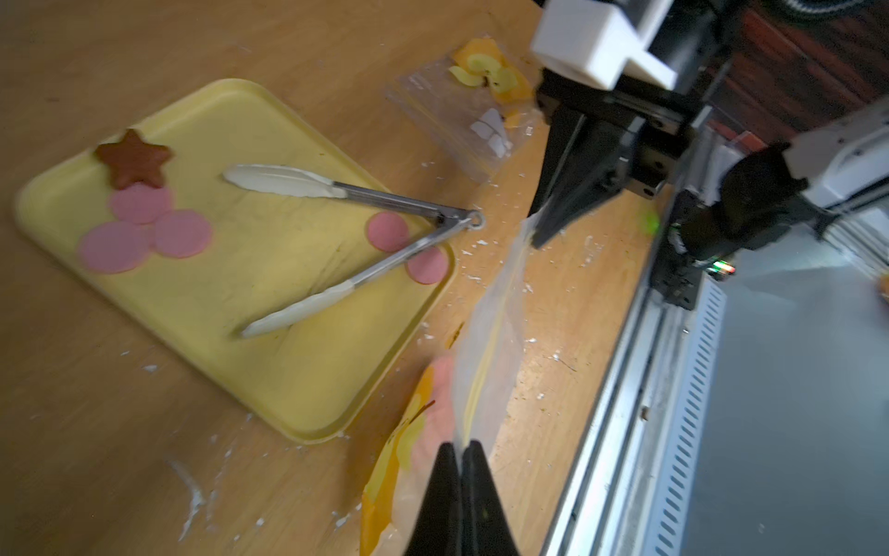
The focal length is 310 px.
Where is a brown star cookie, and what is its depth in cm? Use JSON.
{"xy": [133, 158], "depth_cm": 26.9}
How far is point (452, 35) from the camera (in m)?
0.48
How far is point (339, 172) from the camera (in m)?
0.34
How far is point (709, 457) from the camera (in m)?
0.36
